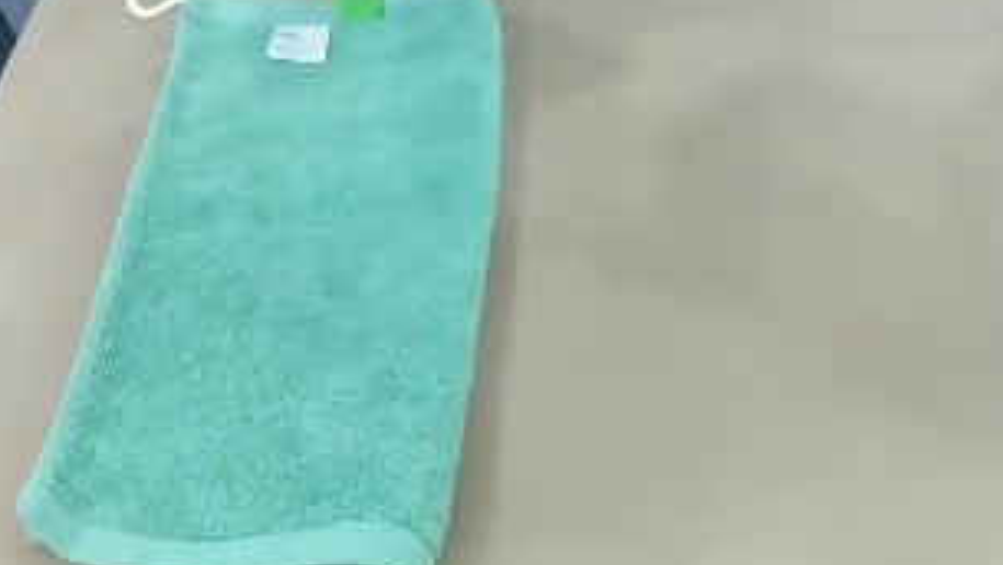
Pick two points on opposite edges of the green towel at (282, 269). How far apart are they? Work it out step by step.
Physical size ~ 16.9 cm
Endpoints: (117, 246), (482, 298)
Apparent size = sqrt((482 - 117)**2 + (298 - 246)**2) = 369 px
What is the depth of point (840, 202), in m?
0.534
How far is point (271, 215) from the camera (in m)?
0.549
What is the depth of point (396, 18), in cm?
63.2
